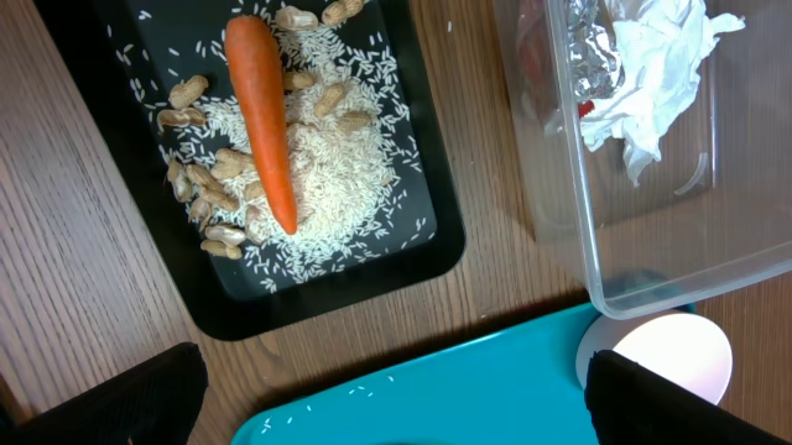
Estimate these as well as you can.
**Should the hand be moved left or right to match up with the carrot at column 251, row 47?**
left

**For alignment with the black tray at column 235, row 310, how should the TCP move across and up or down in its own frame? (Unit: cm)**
left by 11.7, then down by 11.2

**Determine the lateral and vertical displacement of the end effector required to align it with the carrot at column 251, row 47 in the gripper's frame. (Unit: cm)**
left by 8.3, then up by 6.2

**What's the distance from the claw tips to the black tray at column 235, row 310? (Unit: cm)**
22.9

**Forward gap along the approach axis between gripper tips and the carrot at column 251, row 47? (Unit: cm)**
17.7

